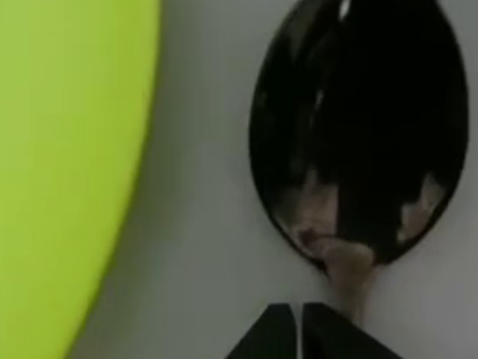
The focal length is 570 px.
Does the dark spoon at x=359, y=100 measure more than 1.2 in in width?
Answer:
yes
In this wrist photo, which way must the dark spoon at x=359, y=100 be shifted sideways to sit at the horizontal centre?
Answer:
left
